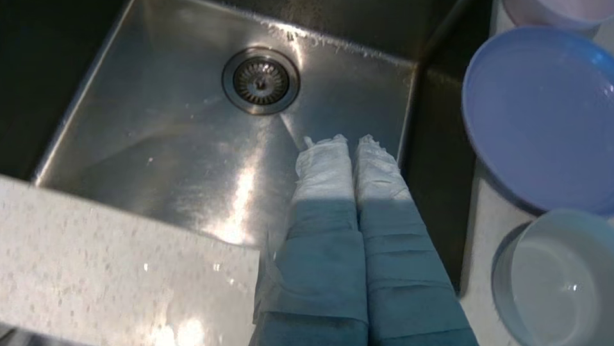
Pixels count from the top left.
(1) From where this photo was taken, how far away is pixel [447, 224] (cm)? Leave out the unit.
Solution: 40.6
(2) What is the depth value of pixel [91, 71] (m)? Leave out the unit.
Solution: 0.615
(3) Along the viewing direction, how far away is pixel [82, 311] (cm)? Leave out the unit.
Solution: 29.6
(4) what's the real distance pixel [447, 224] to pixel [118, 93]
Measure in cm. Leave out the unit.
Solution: 49.6
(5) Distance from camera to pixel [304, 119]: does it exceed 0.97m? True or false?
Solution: False
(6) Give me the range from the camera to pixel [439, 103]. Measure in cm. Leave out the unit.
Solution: 55.0
